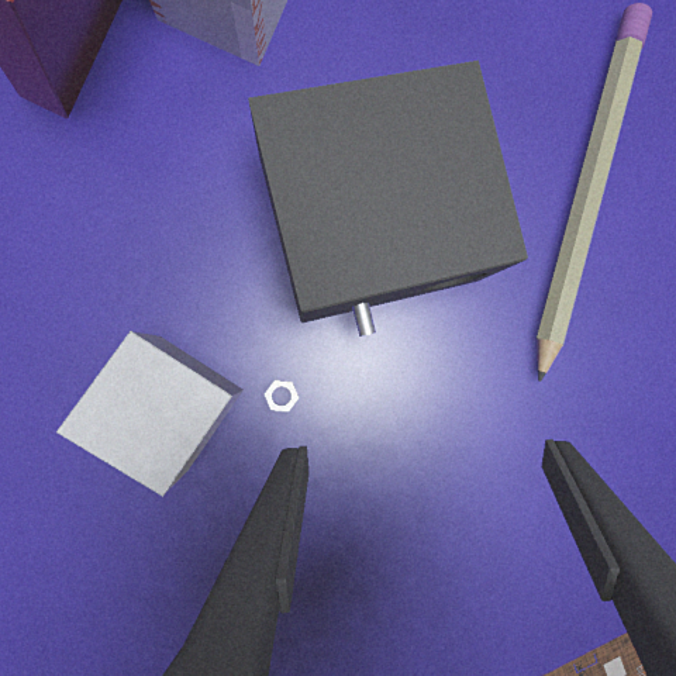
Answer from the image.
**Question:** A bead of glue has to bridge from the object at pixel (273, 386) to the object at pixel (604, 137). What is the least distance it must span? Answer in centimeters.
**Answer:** 8.5

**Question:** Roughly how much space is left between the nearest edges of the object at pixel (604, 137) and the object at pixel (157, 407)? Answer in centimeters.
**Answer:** 10.3

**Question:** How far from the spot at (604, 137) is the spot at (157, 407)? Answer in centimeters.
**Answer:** 17.7

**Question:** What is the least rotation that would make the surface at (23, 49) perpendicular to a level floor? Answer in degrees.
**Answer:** 0

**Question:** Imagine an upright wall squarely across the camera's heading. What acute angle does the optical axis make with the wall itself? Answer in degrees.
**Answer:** 5

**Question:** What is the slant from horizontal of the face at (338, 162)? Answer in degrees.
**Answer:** 0

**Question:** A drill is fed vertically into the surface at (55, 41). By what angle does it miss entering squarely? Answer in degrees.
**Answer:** 75

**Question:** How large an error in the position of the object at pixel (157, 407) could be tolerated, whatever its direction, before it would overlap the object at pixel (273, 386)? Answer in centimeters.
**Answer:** 0.7

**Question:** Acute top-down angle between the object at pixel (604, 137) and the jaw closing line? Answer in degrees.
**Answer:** 72

